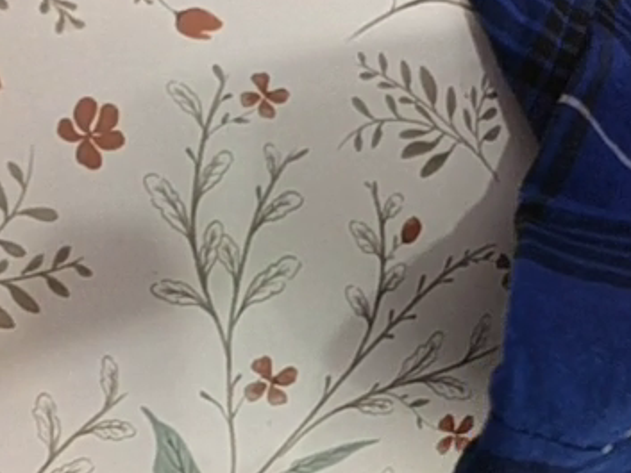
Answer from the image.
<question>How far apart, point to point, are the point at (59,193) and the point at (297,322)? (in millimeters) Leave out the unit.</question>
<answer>70</answer>
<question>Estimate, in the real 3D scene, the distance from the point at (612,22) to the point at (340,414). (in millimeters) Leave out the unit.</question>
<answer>157</answer>
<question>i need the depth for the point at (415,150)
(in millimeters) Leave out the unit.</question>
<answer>172</answer>
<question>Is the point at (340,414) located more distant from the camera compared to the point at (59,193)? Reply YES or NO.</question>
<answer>YES</answer>
